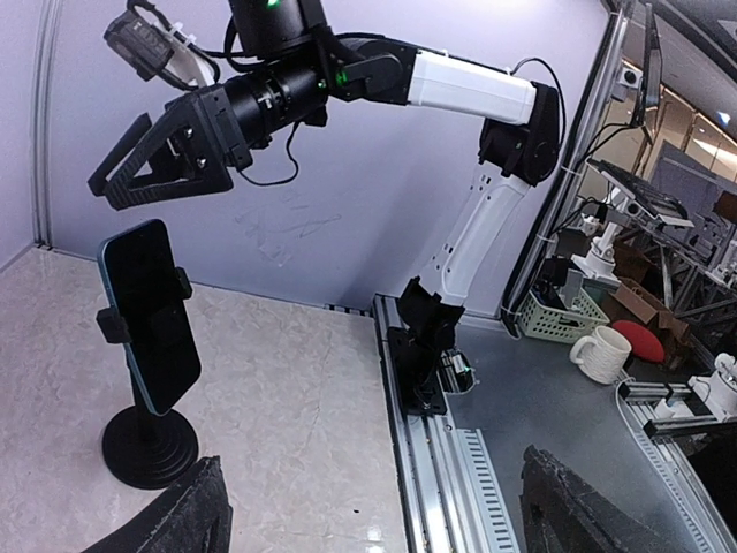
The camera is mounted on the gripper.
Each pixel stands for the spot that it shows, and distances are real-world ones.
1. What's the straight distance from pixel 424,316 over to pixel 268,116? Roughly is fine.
about 36cm
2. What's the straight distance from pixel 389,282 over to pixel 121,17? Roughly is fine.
about 67cm
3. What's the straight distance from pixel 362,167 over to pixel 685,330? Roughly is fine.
about 312cm
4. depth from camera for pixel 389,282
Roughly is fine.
about 82cm
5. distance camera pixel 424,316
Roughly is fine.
about 56cm
